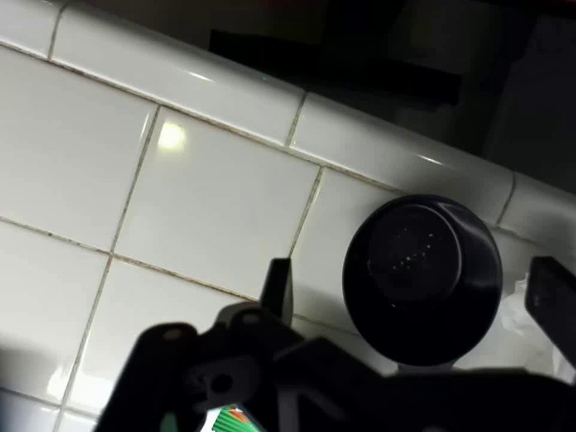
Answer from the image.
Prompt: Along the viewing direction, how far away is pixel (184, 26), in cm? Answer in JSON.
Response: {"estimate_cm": 113.6}

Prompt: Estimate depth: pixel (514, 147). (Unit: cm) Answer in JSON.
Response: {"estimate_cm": 102.9}

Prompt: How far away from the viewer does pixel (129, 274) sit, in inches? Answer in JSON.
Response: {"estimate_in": 12.0}

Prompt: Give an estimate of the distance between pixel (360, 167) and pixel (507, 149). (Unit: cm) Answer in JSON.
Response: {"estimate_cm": 92.6}

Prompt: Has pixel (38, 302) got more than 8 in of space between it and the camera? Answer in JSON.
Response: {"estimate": true}

